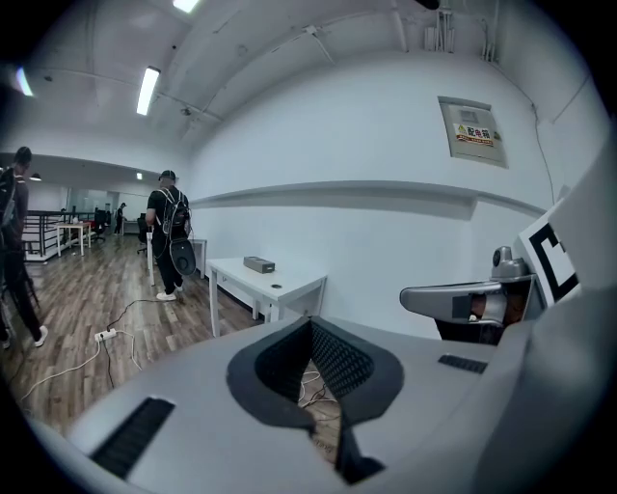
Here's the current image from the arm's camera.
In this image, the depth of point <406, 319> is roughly 898 mm.
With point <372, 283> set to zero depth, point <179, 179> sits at 1915 mm.
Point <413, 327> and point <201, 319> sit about 2117 mm from each other.
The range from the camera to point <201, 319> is 1384 mm.
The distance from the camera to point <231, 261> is 1176 mm.
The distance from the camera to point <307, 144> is 1190 mm.
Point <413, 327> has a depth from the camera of 866 mm.
